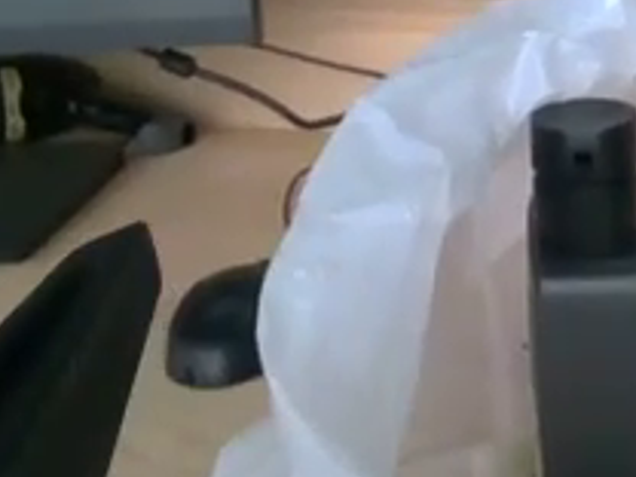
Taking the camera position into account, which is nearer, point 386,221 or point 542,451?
point 386,221

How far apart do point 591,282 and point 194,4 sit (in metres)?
0.383

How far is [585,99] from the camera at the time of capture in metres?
0.288

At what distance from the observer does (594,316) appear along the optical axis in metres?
0.272

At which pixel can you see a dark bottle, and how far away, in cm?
[594,356], 27.7 cm

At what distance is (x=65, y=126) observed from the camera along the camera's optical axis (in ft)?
2.658

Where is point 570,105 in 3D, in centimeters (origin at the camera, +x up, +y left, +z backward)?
(3.9, -7.4, -28.6)

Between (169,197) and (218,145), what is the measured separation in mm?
100

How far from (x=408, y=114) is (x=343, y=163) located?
0.087 ft

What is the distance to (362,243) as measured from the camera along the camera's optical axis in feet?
0.706

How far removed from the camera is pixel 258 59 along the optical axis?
2.383 ft

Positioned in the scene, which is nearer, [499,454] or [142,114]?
[499,454]

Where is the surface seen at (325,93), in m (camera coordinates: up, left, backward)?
(0.101, -0.009, -0.716)

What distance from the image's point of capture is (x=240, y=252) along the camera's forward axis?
577 millimetres

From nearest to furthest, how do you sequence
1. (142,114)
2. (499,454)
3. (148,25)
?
(499,454), (148,25), (142,114)

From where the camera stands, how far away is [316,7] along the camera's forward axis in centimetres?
69.3

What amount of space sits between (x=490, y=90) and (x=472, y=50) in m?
0.017

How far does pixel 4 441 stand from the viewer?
8.8cm
